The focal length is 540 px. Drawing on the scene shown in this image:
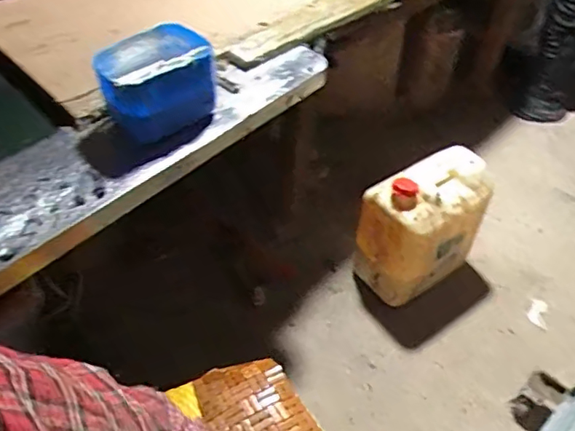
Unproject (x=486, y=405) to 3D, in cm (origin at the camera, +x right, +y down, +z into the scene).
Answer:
(50.3, 48.1, 135.5)

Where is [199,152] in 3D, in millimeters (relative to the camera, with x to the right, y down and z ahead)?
(-155, -112, 950)

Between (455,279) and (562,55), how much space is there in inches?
42.68

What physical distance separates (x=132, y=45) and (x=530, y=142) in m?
1.699

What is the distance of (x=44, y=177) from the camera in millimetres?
860

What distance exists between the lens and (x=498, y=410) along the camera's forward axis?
52.90 inches

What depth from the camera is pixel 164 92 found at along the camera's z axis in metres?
0.891

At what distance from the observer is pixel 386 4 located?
52.84 inches

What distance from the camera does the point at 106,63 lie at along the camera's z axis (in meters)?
0.900

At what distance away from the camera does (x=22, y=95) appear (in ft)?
3.390

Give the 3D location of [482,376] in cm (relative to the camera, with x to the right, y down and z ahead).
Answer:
(51.7, 42.8, 142.5)

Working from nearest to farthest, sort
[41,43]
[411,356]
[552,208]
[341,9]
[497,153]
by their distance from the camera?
[41,43] < [341,9] < [411,356] < [552,208] < [497,153]

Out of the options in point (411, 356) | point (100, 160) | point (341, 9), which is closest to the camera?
point (100, 160)

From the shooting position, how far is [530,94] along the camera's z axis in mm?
2168

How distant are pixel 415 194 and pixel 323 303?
0.453m

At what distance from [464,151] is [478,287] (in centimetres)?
45.4

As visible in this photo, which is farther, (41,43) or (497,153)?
(497,153)

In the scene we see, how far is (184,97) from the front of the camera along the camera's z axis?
942mm

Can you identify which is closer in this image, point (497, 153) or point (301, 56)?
point (301, 56)

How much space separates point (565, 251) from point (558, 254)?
2.4cm

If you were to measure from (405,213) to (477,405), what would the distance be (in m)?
0.521

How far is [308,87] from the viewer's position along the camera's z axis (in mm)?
1099
